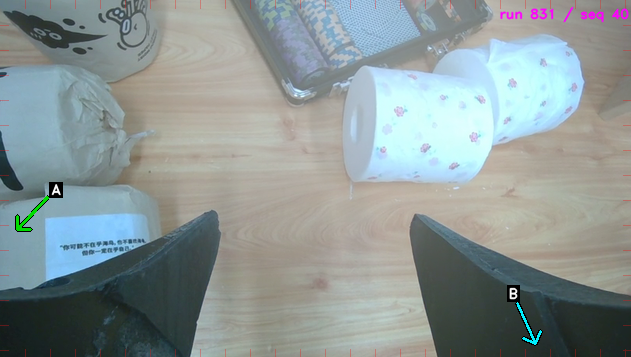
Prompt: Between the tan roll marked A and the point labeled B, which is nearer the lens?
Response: The point labeled B.

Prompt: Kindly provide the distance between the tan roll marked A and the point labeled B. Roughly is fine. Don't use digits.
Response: Twenty-seven centimetres.

